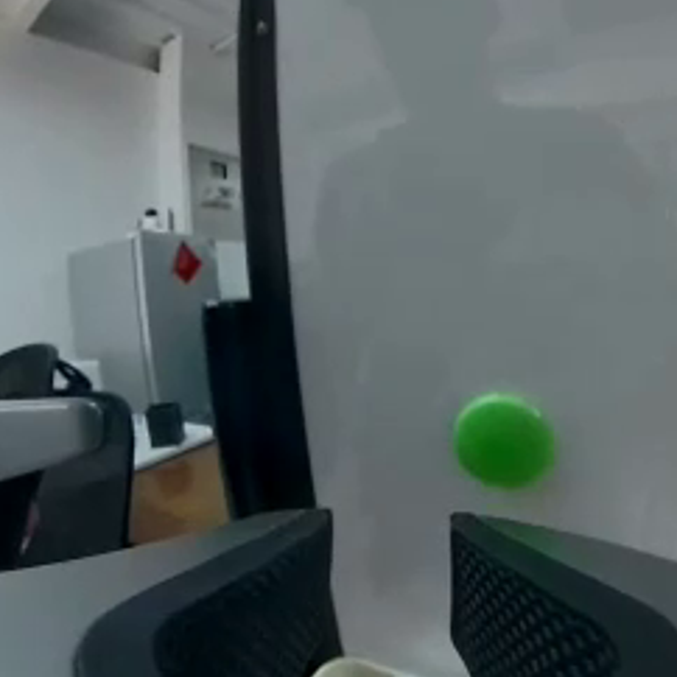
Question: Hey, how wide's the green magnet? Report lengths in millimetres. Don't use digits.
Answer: thirty-one millimetres

